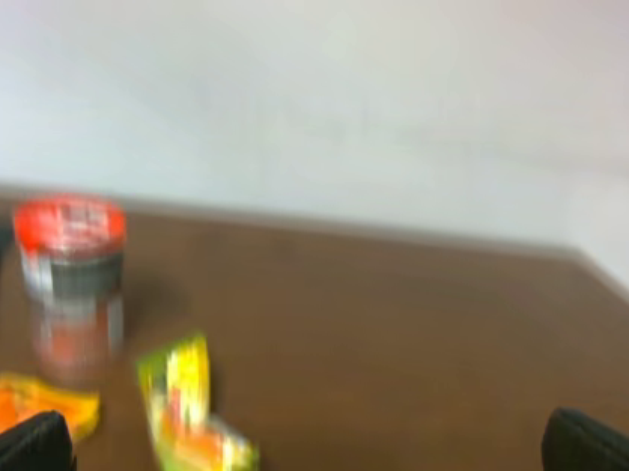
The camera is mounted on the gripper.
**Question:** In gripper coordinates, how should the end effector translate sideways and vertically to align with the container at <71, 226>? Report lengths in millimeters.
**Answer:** 155 mm to the left; 39 mm down.

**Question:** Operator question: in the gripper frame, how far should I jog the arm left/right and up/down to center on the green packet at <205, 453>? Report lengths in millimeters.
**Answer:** 54 mm to the left; 138 mm down.

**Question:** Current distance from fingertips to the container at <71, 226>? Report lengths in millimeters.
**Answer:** About 285 mm.

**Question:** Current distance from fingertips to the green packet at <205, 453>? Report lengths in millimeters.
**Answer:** About 199 mm.

